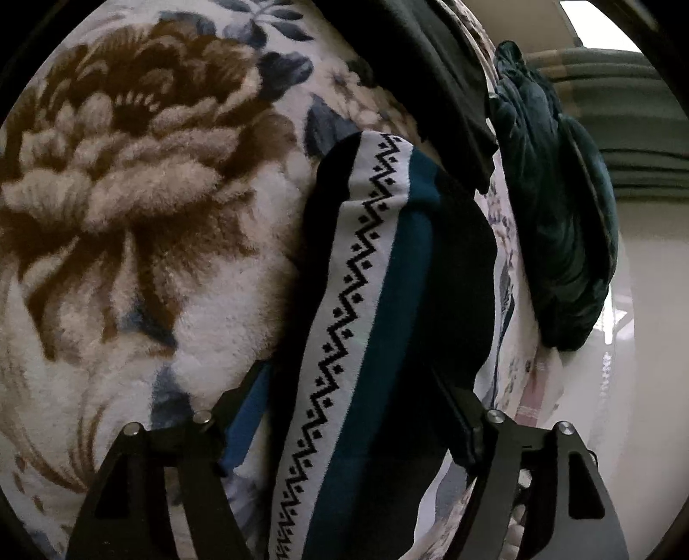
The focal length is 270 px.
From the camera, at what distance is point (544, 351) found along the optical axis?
0.64 metres

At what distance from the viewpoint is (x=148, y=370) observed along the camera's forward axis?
2.98 inches

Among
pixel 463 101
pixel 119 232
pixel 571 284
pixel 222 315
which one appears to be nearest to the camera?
pixel 119 232

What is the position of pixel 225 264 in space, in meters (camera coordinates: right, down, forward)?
(-0.050, -0.010, 0.102)

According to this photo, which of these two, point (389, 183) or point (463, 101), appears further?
point (463, 101)

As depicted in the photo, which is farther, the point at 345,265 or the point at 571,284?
the point at 571,284

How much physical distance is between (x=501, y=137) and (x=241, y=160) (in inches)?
19.88

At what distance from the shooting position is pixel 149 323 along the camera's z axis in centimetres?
8.1

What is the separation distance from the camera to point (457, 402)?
82 millimetres

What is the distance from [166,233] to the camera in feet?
0.28

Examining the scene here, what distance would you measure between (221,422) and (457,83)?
36.9cm

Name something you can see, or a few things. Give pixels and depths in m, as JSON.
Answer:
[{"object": "crumpled dark green garment", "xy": [556, 207], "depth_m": 0.373}, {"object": "black folded cloth", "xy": [431, 78], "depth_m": 0.160}, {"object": "floral fleece blanket", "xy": [129, 194], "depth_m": 0.070}, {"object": "small dark garment", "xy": [370, 276], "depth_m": 0.099}]

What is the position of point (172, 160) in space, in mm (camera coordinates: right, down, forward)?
(-69, -51, 81)

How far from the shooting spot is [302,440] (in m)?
0.09

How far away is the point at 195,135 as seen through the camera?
0.09m

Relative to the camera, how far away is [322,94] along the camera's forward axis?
131 mm

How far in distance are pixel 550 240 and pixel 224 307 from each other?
532mm

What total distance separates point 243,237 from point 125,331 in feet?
0.21
